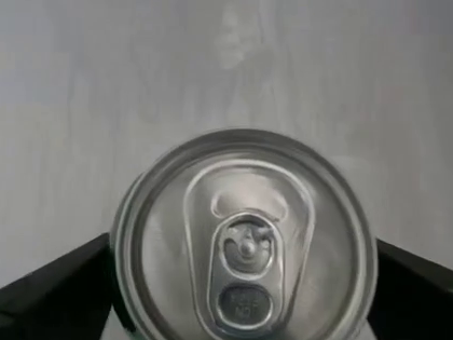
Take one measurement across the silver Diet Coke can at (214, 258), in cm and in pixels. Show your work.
Physical size ≈ 6.6 cm
Endpoints: (114, 258), (375, 258)
Size in the image = 375 - 114 = 261 px
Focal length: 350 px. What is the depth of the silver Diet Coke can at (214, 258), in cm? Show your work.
Depth = focal length * physical size / size in the image = 350 * 6.6 / 261 = 8.9 cm
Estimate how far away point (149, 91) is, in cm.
22.2
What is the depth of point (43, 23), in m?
0.233
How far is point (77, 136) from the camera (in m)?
0.213
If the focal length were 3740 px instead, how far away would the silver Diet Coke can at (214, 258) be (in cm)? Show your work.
Depth = focal length * physical size / size in the image = 3740 * 6.6 / 261 = 94.6 cm
